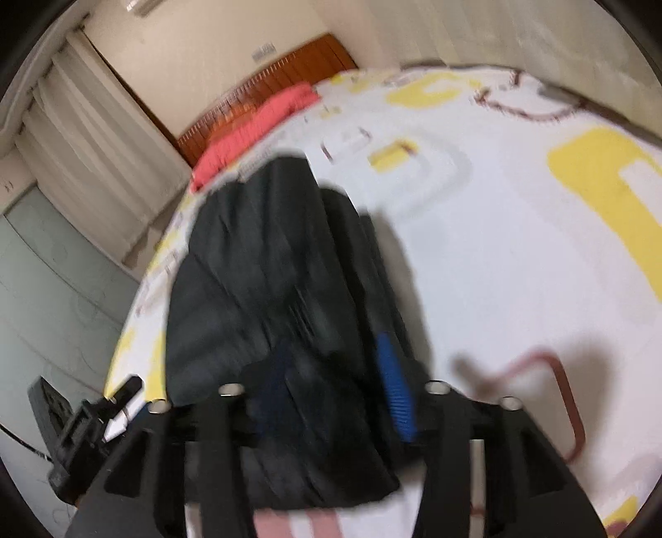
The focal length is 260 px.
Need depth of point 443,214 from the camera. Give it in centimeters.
Point 443,214 sits about 24.8 centimeters away.
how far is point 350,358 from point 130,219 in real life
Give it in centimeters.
239.0 centimeters or so.
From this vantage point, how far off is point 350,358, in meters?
The depth is 0.147 meters.
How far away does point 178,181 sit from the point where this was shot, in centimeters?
Point 178,181 sits about 158.8 centimeters away.
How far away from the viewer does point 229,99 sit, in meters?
Roughly 1.320 meters from the viewpoint.
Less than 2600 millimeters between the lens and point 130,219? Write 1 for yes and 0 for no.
1
